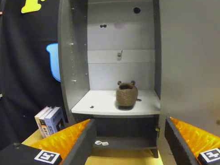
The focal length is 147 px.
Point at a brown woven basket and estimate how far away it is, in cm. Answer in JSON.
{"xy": [126, 94], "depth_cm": 51.3}
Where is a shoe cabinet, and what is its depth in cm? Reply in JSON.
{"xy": [111, 42], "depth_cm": 73.5}
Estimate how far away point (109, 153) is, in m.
0.603
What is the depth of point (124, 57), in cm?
73.6
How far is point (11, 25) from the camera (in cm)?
79.4
